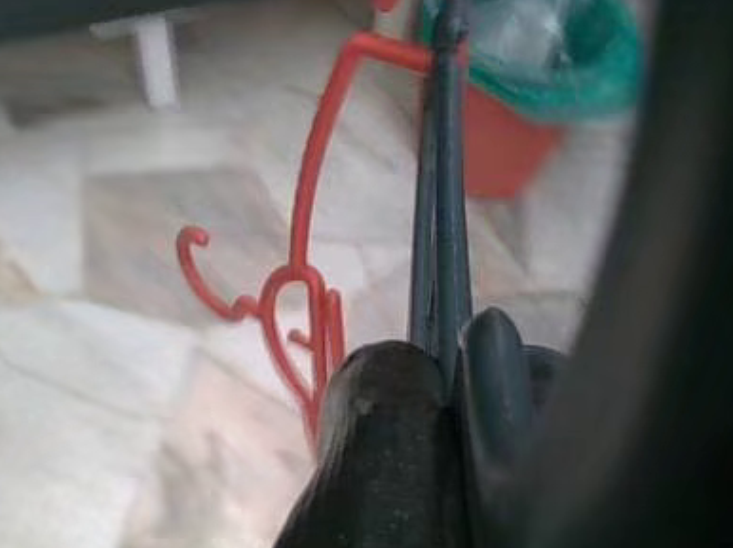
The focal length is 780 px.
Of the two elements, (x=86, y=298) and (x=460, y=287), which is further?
(x=86, y=298)

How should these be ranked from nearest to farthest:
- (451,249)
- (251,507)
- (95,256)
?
(451,249) < (251,507) < (95,256)

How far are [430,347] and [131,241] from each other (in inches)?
37.11

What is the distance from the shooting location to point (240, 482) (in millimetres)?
845

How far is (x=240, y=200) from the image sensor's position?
105.9cm

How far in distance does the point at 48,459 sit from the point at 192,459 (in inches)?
5.95

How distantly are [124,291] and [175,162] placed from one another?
214mm

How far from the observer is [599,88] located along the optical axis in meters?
0.888

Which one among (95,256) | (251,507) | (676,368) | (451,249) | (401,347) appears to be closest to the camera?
(676,368)

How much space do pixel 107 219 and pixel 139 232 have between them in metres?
0.046

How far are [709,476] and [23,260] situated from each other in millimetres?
1012

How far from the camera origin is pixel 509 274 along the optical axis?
3.459ft

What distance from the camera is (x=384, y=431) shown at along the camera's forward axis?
0.073 metres

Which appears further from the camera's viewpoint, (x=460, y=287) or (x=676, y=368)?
(x=460, y=287)

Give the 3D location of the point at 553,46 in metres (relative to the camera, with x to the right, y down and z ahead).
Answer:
(0.240, -0.291, 1.005)

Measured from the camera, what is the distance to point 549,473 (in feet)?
0.219

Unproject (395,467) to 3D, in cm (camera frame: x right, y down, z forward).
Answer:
(0.3, 1.8, 7.1)

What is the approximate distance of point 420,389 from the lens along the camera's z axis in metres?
0.079

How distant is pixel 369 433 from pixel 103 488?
0.830m

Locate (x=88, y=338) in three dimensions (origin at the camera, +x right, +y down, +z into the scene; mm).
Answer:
(-325, 77, 918)

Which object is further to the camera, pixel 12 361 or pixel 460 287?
pixel 12 361

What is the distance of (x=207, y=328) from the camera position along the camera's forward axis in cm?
94.6

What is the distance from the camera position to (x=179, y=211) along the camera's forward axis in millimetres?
1035
